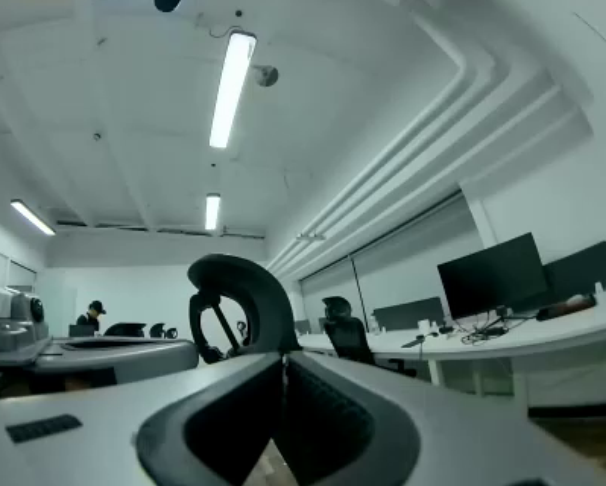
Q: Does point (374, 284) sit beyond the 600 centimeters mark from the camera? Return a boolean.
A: False
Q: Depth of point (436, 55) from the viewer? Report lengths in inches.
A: I'd say 57.2 inches.
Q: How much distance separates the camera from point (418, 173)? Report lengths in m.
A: Depth: 1.717 meters.
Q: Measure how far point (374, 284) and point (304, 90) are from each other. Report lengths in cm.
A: approx 226.8 centimeters
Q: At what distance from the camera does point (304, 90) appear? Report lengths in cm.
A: 211.0 centimeters, roughly.
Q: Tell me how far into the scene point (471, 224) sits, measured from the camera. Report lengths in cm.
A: That's 160.6 centimeters.
